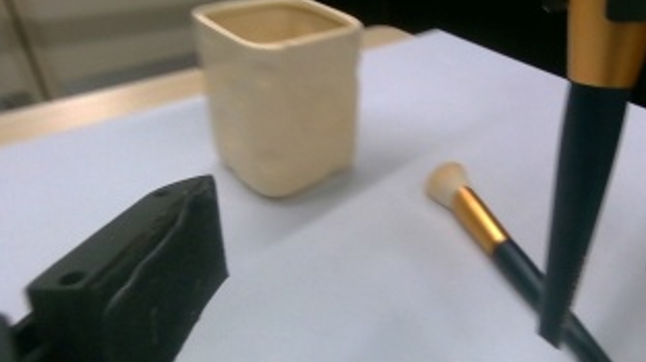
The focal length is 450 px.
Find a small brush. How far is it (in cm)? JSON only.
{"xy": [448, 187], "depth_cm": 29.7}
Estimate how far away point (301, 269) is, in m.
0.25
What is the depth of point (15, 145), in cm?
32.2
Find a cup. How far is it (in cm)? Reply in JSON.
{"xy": [266, 123], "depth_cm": 25.9}
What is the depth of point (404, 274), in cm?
25.6
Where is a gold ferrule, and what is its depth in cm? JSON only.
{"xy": [485, 228], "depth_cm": 27.2}
